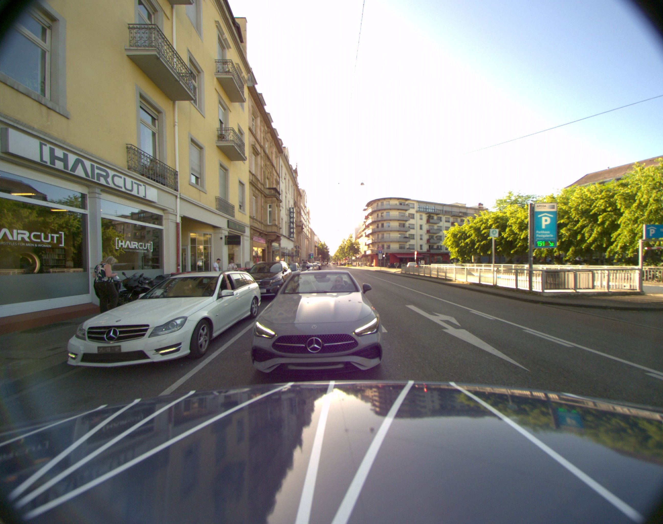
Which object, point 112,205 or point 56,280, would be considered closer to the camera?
point 56,280

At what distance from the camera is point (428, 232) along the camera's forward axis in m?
65.9

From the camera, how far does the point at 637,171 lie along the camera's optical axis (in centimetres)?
1538

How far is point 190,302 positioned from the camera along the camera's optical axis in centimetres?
468

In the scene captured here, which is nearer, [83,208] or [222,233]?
[83,208]

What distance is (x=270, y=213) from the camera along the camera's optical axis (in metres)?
25.5

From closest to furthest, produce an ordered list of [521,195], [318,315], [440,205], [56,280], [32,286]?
[318,315] < [32,286] < [56,280] < [521,195] < [440,205]

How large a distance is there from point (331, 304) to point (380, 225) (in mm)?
60645

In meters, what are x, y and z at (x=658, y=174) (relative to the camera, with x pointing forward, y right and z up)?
(12.87, 18.01, 4.95)

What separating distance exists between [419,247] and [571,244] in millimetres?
45269

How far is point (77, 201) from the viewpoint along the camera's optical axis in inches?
257

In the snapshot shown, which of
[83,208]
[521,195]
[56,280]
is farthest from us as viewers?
[521,195]

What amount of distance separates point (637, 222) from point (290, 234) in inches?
1311

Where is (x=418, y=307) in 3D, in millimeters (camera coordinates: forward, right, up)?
(8365, 3083, -1531)

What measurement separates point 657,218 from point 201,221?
25191mm

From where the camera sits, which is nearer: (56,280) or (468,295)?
(56,280)

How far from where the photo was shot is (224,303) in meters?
4.79

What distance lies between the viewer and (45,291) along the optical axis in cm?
570

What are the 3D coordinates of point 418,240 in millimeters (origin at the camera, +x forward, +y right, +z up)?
(64152, 23485, 6592)

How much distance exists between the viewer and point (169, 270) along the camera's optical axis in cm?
972

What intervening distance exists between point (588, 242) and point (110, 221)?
27.8 meters

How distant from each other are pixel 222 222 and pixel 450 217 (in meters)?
70.5

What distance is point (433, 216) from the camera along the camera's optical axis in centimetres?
6727
